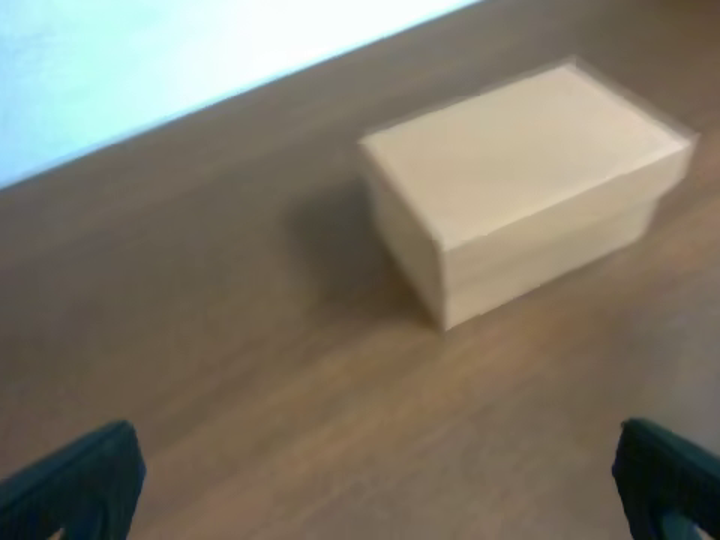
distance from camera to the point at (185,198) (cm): 52.2
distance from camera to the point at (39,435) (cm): 37.1
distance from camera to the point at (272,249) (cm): 45.6
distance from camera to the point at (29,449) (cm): 36.5
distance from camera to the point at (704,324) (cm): 34.3
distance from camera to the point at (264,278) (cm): 43.5
